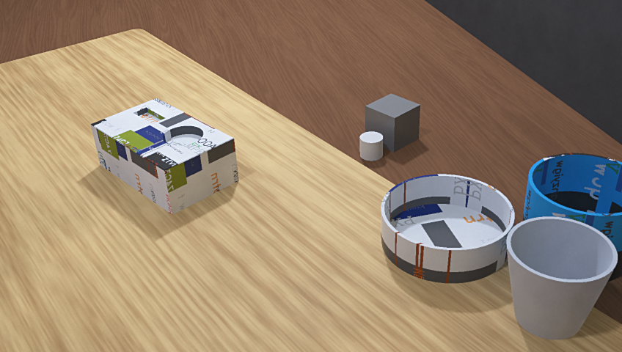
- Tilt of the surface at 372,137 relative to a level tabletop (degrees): 0 deg
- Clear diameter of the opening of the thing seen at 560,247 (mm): 50 mm
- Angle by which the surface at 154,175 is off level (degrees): 90 deg
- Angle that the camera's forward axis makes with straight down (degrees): 58 deg
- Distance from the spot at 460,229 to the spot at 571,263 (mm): 81 mm
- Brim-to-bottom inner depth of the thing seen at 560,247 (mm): 42 mm
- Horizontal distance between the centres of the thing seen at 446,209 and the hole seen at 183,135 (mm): 196 mm
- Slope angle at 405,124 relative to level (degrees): 90 deg
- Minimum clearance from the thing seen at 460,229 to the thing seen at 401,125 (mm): 76 mm
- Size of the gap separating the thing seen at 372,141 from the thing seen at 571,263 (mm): 166 mm
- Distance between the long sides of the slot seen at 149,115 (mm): 12 mm
